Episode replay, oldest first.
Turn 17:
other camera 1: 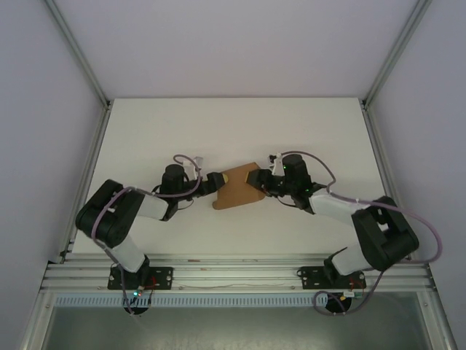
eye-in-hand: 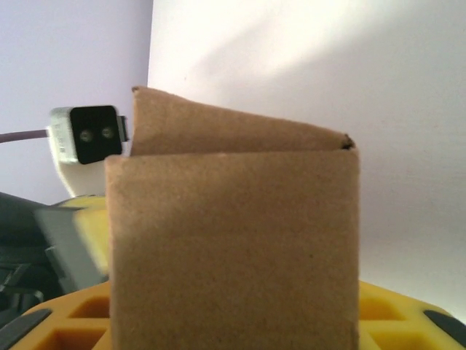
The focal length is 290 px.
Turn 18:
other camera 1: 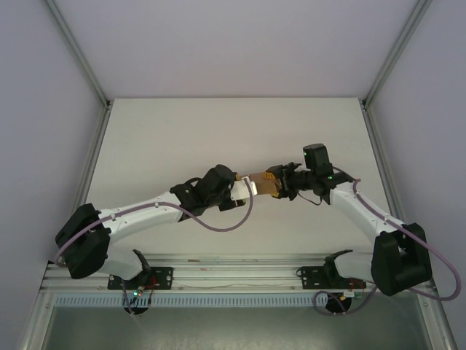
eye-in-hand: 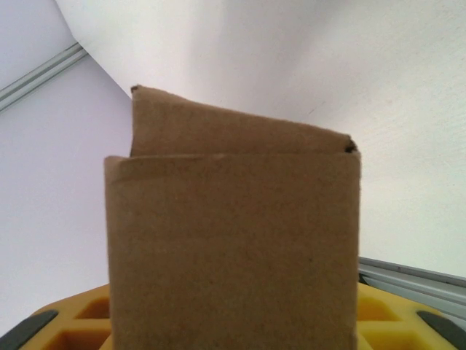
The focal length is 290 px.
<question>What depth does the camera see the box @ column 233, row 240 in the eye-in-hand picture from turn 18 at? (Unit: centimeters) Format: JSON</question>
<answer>{"estimate_cm": 5.1}</answer>
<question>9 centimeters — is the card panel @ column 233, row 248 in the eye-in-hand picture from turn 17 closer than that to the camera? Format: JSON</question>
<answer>{"estimate": true}</answer>
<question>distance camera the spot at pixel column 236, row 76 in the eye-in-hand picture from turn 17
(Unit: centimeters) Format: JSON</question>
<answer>{"estimate_cm": 31.1}</answer>
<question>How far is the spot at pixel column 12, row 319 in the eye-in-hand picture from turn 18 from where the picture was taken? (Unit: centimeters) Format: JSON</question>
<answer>{"estimate_cm": 62.6}</answer>
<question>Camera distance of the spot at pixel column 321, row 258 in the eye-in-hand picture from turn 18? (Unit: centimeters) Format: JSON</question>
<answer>{"estimate_cm": 5.1}</answer>
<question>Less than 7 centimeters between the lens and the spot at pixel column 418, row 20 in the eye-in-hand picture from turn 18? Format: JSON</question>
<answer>{"estimate": false}</answer>
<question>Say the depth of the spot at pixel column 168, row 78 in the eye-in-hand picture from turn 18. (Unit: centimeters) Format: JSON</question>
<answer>{"estimate_cm": 42.4}</answer>
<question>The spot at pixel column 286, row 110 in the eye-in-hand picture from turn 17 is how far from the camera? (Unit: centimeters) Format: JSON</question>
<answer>{"estimate_cm": 23.9}</answer>
